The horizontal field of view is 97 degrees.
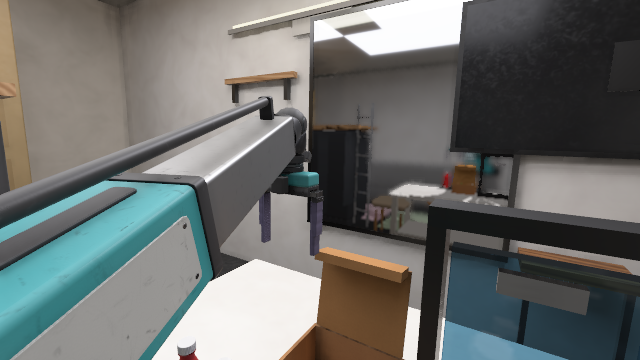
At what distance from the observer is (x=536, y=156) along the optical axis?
1.71m

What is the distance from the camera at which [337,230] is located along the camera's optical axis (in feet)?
8.13

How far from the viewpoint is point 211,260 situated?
0.809 feet

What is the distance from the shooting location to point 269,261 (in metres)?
2.94

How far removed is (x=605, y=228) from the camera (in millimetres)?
431

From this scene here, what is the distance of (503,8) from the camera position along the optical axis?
165.6cm

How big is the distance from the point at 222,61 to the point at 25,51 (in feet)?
7.26

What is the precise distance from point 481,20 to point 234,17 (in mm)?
2202

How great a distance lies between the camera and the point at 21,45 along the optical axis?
3.08m

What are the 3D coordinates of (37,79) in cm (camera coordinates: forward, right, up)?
(321.7, -317.9, 113.1)

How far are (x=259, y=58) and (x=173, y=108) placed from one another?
145.7 centimetres

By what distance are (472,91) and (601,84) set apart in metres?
0.59

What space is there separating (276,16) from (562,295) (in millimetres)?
2700

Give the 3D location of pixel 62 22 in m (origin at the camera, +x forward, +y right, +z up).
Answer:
(3.353, -3.020, 1.847)

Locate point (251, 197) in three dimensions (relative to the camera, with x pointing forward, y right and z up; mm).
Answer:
(346, -83, -21)

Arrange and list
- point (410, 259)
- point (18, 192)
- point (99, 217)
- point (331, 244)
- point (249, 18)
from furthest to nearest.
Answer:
point (249, 18)
point (331, 244)
point (410, 259)
point (99, 217)
point (18, 192)

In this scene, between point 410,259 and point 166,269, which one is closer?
point 166,269

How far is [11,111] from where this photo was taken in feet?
8.21

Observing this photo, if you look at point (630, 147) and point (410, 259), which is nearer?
point (630, 147)

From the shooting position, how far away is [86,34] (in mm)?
3556

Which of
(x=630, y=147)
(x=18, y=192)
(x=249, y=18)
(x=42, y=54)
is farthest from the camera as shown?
(x=42, y=54)

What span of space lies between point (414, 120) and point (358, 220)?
88.3cm

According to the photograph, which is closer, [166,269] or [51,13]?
[166,269]
